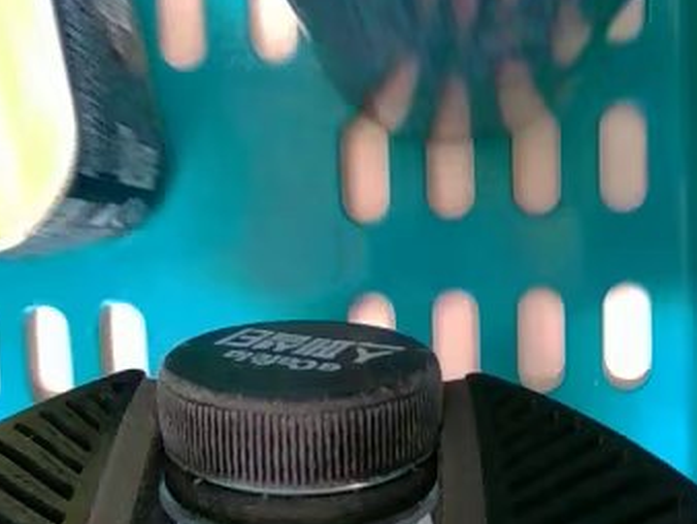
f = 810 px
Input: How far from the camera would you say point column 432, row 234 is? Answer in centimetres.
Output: 17.2 centimetres.
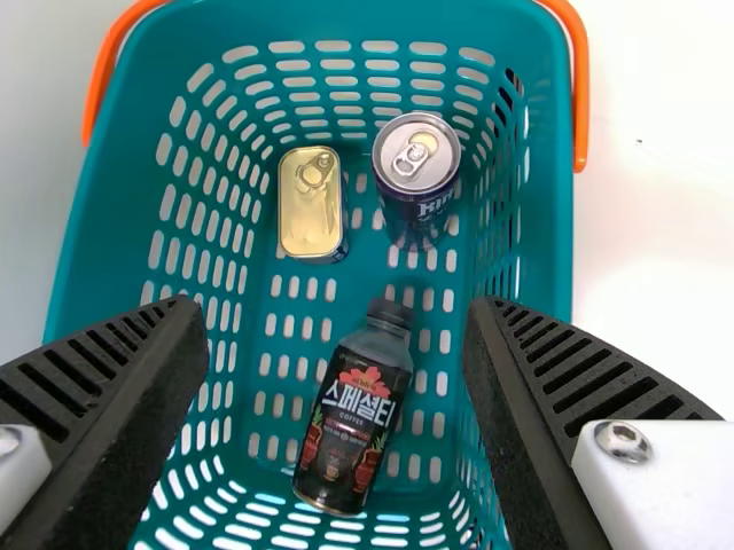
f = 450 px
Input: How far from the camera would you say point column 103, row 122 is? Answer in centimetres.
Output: 24.9 centimetres.
